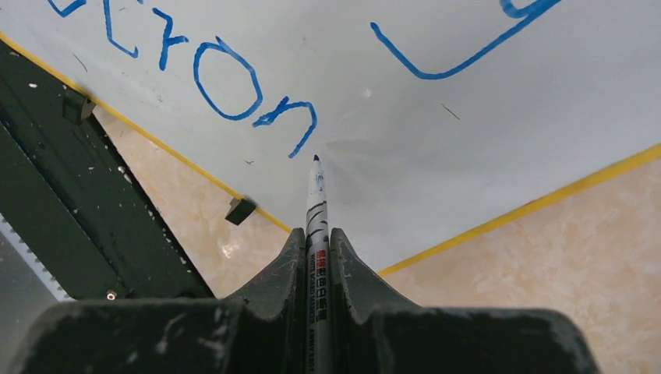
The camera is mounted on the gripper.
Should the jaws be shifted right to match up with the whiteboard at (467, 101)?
Yes
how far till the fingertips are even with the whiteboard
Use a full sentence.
Only counting the approach direction, the whiteboard is forward of the fingertip plane by 4.5 cm.
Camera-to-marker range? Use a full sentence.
The distance from the camera to the marker is 9.2 cm.
